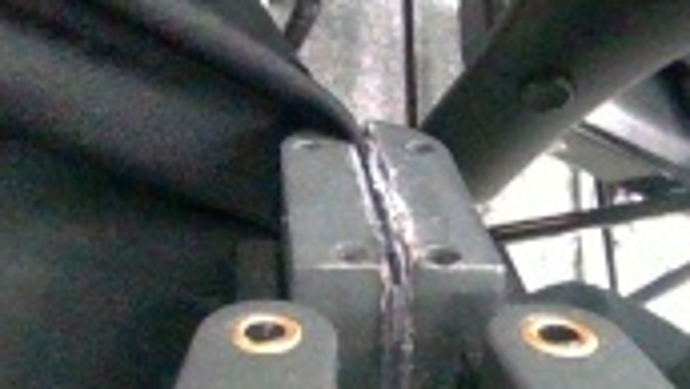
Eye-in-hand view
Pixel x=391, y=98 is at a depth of 43 in.
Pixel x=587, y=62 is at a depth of 16 in.
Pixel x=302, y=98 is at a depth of 6 in.
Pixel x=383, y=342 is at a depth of 4 in.
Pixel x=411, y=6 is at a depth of 45 in.
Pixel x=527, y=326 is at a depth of 3 in.
